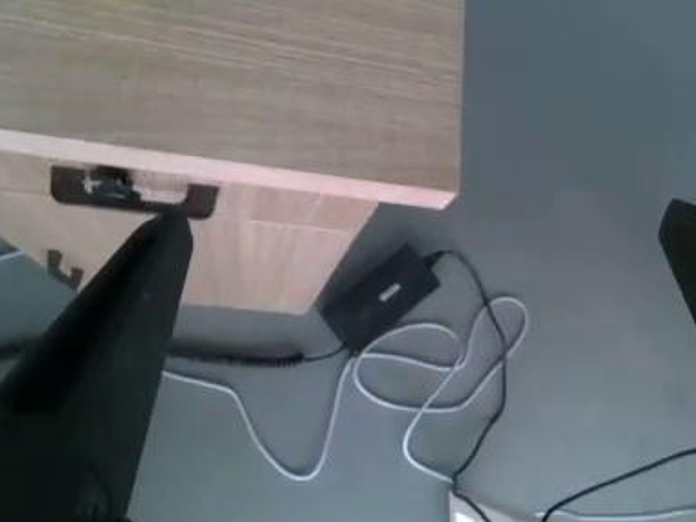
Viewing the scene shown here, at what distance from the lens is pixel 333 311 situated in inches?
40.08

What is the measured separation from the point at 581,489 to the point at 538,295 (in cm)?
36.5

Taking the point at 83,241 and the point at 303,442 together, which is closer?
the point at 83,241

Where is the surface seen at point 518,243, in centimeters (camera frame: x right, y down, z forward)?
(34.0, -3.6, 118.2)

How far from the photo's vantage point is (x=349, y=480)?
1.01 m

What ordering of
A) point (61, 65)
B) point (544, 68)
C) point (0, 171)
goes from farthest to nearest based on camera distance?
point (544, 68), point (0, 171), point (61, 65)

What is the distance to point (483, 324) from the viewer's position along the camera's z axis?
1.12 metres

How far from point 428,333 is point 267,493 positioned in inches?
15.27

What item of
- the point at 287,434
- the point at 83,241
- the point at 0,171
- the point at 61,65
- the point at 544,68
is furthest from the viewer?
the point at 544,68

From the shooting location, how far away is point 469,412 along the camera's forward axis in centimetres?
107.6

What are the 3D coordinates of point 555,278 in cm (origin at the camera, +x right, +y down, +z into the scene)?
(41.3, 3.4, 118.0)

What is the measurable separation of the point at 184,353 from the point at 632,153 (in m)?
1.03

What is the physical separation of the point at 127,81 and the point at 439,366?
2.850 feet

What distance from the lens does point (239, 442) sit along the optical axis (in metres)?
0.99

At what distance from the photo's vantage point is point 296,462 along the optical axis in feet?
3.28

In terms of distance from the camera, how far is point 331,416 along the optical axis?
3.382 feet

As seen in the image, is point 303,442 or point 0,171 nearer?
point 0,171

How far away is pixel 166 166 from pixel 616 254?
1115 millimetres

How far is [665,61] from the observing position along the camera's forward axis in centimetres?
139.3

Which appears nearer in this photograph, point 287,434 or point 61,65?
point 61,65

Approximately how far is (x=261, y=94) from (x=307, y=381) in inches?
30.40

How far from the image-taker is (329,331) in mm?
1066

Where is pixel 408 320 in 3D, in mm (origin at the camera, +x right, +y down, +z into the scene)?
(110, 108, 1094)
